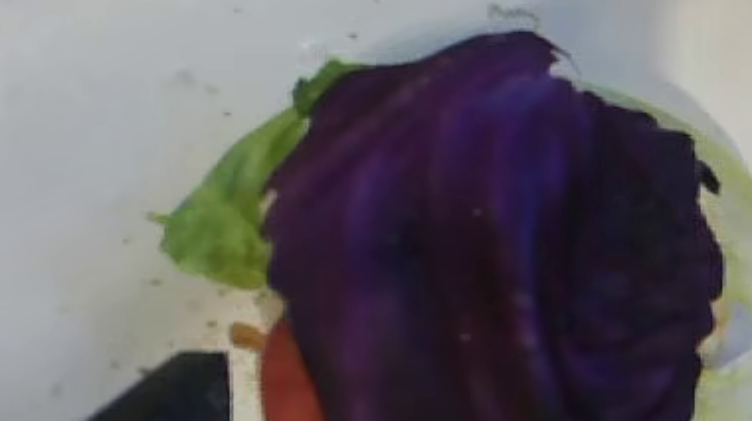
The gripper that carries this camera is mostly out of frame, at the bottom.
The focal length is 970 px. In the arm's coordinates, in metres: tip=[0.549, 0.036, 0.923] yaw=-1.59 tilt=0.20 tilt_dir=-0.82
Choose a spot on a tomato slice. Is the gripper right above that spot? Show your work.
Tomato slice: at (291, 402)
Spot straight below the gripper: (465, 331)
Offset right in the image ≈ -0.029 m
Offset up in the image ≈ -0.022 m
Image right, in the arm's axes = (cos(yaw), sin(yaw)) = (cos(-1.59), sin(-1.59)) = (-0.019, -1.000)
Image up, in the arm's axes = (-sin(yaw), cos(yaw)) = (1.000, -0.019)
Move = offset right × image right + offset up × image up = -0.029 × (-0.019, -1.000) + (-0.022) × (1.000, -0.019) = (-0.021, 0.029) m
Goal = tip + move = (0.549, 0.036) + (-0.021, 0.029) = (0.528, 0.065) m
Distance to move = √((-0.021)² + 0.029²) = 0.036 m
Lined up (within 0.02 m)? 0.036 ≥ 0.02, so no
